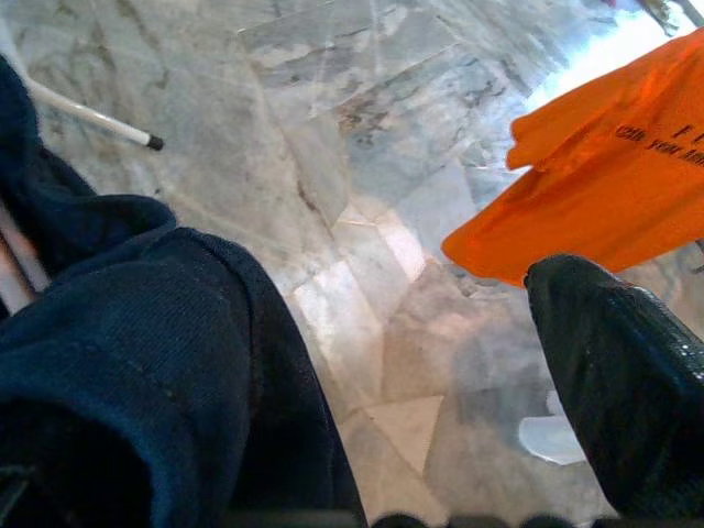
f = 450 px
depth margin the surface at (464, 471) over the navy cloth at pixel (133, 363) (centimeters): 85
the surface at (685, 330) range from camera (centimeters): 7
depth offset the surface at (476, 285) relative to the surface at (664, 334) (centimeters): 106
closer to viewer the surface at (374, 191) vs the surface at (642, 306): surface at (642, 306)
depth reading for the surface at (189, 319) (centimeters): 7
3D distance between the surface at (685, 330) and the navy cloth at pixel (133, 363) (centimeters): 8
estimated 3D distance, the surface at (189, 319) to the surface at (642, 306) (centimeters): 7
